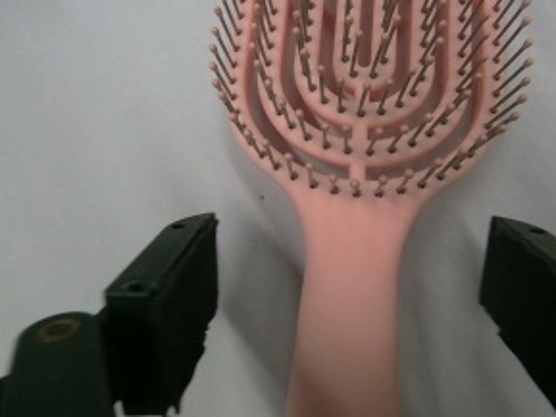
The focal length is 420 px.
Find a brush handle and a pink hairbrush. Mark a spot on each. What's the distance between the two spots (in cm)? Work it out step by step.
Brush handle: pixel (345, 394), depth ≈ 8.3 cm
Pink hairbrush: pixel (370, 81), depth ≈ 9.9 cm
Offset in the image plane ≈ 6.7 cm
Depth offset = 9.9 - 8.3 = 1.6 cm
Total distance = √(offset in the image plane² + depth offset²) = √(6.7² + 1.6²) = 6.9 cm
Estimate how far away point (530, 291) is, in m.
0.07
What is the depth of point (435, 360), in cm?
10.5
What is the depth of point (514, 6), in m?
0.12
